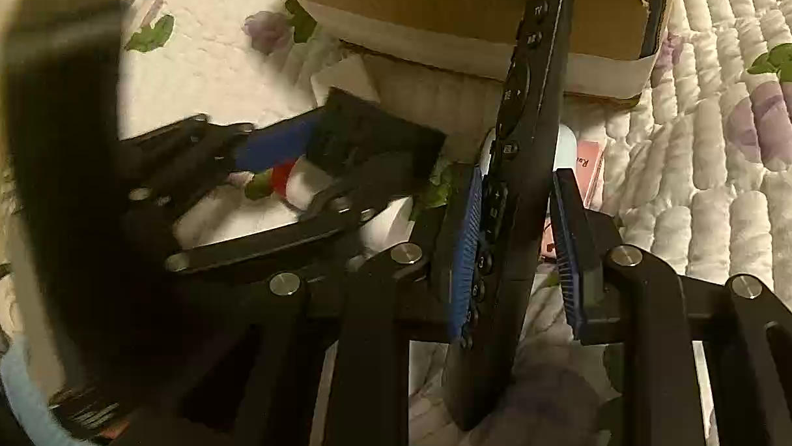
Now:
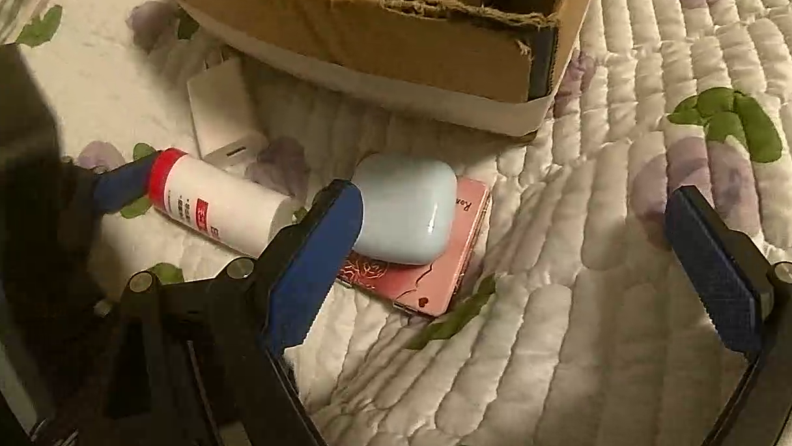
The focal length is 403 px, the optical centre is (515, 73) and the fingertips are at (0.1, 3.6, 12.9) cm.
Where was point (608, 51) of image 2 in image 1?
[692, 30]
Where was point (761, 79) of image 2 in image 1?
out of view
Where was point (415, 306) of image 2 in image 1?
[545, 252]
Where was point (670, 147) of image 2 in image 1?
[752, 91]
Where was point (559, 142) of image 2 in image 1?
[659, 107]
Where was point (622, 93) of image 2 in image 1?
[707, 62]
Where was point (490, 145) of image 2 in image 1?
[599, 113]
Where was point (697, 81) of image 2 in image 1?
[767, 42]
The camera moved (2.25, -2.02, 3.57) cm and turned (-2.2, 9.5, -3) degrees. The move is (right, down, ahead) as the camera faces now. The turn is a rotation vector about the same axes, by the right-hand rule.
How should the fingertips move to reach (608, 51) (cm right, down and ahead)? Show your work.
Match in image 1: (692, 30)
Lens distortion: too large to triangulate
Depth by eye ≈ 21.5 cm
Right of the camera = (x - centre x) × depth / focal length = (608 - 515) × 21.5 / 403 = 5.0 cm
Down from the camera = (y - centre y) × depth / focal length = (51 - 73) × 21.5 / 403 = -1.2 cm
From the fingertips = (right, down, depth) - fingertips = (5.0, -1.2, 21.5) - (0.1, 3.6, 12.9) = (4.9, -4.8, 8.6) cm
Would closing now pinch that exact spot? no
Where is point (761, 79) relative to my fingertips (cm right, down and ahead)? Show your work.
Match in image 1: out of view, so can't triangulate
Depth by eye ≈ 13.9 cm
Right of the camera ≈ 9.8 cm
Down from the camera ≈ 0.2 cm
From the fingertips = (right, down, depth) - fingertips = (9.8, 0.2, 13.9) - (0.1, 3.6, 12.9) = (9.7, -3.4, 1.0) cm
Would closing now pinch that exact spot? no
